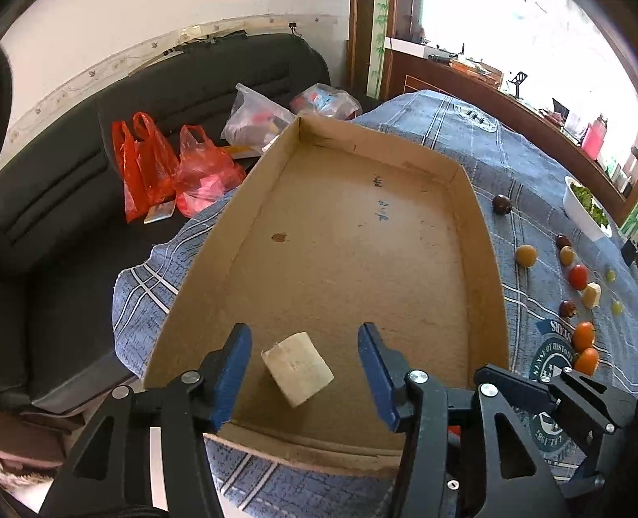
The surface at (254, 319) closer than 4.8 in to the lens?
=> No.
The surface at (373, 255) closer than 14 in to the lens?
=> Yes.
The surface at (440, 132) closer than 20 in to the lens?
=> Yes.
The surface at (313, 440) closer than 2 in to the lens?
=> No.
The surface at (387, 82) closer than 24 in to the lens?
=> No.
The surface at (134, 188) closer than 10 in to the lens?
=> No.
